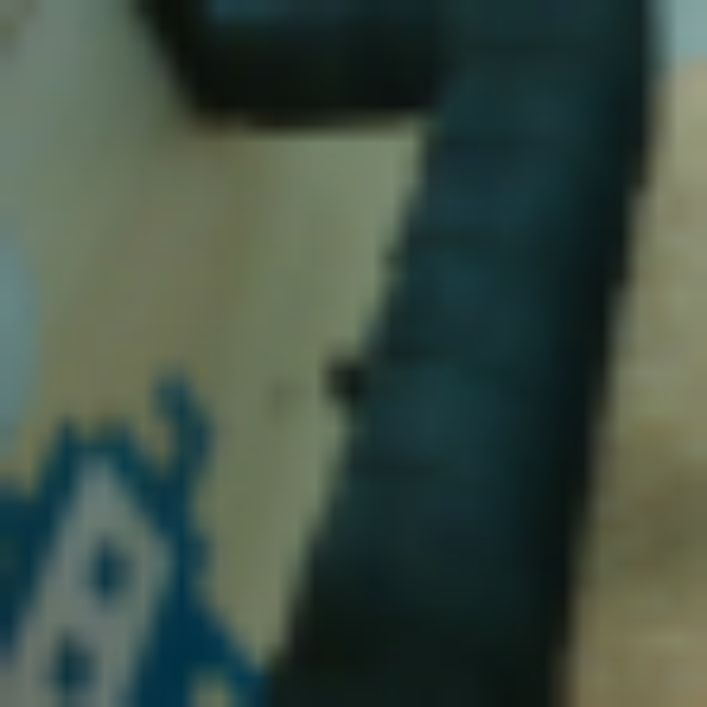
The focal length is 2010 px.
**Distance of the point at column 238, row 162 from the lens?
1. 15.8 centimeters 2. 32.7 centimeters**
2. 32.7 centimeters

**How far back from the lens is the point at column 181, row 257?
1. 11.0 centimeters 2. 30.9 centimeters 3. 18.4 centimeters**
2. 30.9 centimeters

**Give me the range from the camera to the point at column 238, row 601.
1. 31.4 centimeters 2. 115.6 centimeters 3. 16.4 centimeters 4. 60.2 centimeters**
1. 31.4 centimeters

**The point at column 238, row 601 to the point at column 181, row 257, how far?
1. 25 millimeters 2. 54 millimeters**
2. 54 millimeters

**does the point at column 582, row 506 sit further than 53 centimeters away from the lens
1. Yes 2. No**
2. No

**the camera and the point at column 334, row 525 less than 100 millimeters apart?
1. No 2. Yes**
1. No

